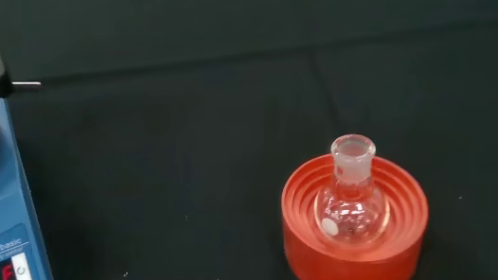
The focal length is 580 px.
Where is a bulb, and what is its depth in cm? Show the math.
Location: (351, 206)
Opposite edges: (339, 138), (357, 244)
Size in pixels = √((357 − 339)² + (244 − 138)²) = 108 px
True size ≈ 7.1 cm
Distance from the camera = focal length × true size / size in pixels = 580 × 7.1 / 108 = 38.1 cm
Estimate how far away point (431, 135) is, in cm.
49.6
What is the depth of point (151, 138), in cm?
53.0
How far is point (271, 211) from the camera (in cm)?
45.5
